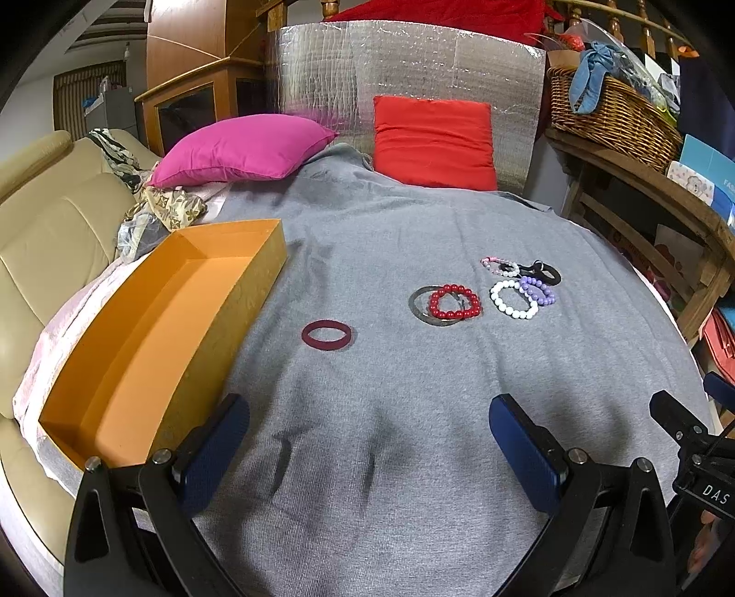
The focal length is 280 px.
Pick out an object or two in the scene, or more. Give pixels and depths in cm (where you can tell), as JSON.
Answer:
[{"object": "red cushion", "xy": [434, 143], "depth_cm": 75.1}, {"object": "purple bead bracelet", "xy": [538, 288]}, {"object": "grey bangle", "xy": [421, 308]}, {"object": "beige sofa", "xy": [51, 221]}, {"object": "pink-white bracelet", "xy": [499, 265]}, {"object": "silver foil panel", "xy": [404, 69]}]

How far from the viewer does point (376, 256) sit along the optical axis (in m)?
0.401

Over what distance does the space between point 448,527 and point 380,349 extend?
17.6 centimetres

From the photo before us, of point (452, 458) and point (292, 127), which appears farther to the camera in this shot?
point (292, 127)

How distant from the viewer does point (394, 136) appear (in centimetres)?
77.4

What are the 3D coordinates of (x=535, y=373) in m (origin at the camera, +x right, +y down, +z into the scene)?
(0.171, 0.059, 0.246)

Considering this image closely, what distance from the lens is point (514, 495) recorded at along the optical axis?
163 mm

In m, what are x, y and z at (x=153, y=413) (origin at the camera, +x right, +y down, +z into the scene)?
(-0.211, 0.096, 0.208)

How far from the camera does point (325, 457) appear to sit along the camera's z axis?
0.646ft

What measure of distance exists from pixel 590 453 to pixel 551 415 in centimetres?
6.0

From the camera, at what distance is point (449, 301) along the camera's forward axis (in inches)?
12.80

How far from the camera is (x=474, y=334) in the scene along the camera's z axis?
28.6 centimetres

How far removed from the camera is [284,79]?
73.3 centimetres

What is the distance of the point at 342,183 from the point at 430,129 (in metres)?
0.433

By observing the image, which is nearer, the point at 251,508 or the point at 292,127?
the point at 251,508

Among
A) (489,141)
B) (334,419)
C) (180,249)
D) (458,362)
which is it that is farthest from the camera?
(489,141)

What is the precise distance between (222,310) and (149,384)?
0.129m

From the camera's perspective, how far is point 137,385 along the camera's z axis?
0.229 m
